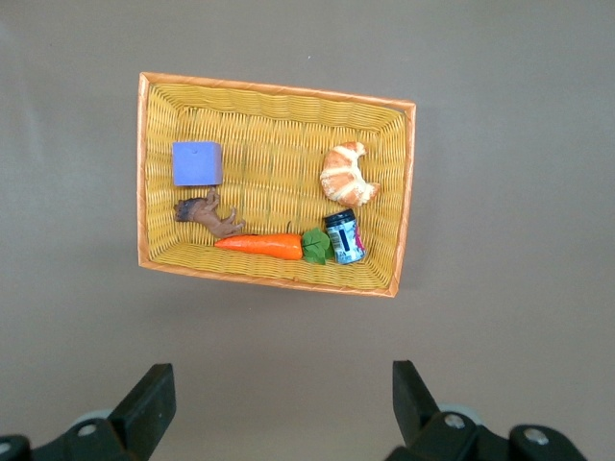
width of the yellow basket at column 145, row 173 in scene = 39.7 cm
